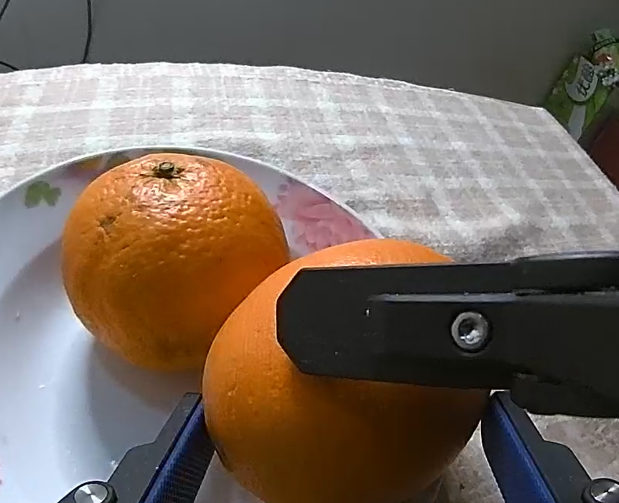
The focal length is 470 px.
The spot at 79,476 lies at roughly 11.9cm from the camera.
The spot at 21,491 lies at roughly 10.0cm from the camera.
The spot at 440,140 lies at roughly 31.8cm from the camera.
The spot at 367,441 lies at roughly 8.5cm from the camera.
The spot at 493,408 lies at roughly 10.0cm from the camera.
